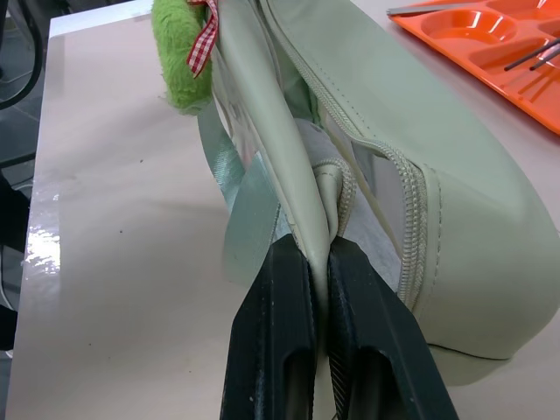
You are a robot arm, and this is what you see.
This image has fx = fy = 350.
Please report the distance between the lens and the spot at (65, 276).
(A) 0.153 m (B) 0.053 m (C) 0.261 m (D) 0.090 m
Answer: C
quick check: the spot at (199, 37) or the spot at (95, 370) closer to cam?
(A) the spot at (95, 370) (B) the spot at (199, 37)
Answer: B
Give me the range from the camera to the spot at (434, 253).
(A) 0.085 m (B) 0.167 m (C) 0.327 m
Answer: A
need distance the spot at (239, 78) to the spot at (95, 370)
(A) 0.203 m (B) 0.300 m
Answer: A
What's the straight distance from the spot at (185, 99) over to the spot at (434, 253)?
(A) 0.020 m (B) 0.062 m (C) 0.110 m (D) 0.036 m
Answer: C
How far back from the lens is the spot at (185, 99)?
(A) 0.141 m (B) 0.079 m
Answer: A
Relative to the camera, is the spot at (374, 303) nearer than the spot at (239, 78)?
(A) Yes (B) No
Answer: A
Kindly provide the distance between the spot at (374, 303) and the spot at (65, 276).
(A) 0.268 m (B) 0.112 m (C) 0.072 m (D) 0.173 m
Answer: A
